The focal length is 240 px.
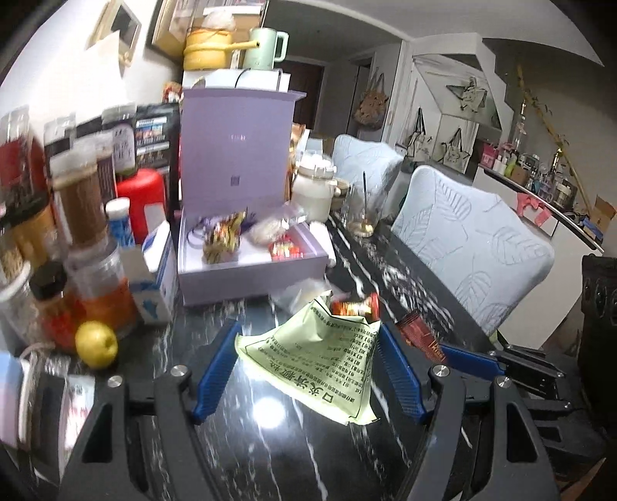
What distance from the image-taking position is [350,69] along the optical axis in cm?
252.8

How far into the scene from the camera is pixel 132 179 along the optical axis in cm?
26.3

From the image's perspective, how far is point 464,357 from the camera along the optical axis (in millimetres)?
126

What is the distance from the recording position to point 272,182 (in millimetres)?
480

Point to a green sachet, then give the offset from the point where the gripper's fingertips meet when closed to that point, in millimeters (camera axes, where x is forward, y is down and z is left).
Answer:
(316, 358), offset (-32, 8, -4)

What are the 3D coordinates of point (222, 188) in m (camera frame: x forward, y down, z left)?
(0.440, -0.146, 0.171)

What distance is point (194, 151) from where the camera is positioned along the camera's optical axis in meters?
0.38

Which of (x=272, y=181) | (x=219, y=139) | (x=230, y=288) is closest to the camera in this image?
(x=230, y=288)

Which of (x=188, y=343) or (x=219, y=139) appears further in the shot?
(x=219, y=139)

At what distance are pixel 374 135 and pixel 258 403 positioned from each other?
2.46 metres

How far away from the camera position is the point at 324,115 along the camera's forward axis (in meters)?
3.30

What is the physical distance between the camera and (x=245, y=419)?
7.56 inches

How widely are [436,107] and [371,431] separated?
260.1cm

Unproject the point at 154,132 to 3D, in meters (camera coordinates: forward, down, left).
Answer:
(0.323, -0.237, 0.282)

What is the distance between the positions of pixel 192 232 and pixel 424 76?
2389 millimetres

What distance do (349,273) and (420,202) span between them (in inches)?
12.80

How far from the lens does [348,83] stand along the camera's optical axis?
2.65 metres

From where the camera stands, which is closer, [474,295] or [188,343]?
[188,343]
